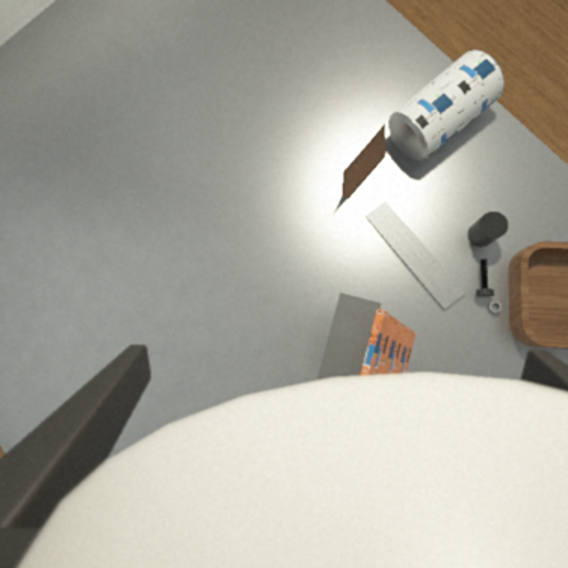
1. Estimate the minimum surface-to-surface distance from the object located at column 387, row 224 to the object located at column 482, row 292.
1 centimetre
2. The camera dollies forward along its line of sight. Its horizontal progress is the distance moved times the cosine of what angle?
79°
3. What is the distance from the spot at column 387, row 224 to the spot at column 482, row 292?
13 centimetres
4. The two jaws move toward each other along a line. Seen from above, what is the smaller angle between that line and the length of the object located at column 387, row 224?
52°
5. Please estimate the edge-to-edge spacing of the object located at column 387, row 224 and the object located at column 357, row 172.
3 centimetres
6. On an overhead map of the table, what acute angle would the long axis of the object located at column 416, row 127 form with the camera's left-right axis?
39°
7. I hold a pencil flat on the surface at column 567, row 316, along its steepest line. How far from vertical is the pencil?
90°
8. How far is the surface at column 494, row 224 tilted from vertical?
90°
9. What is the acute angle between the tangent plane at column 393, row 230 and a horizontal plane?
0°
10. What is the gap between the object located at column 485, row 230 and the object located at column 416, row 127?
9 centimetres
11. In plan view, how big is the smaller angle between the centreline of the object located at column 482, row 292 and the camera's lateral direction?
88°
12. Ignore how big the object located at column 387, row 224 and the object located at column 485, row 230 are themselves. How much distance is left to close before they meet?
5 centimetres
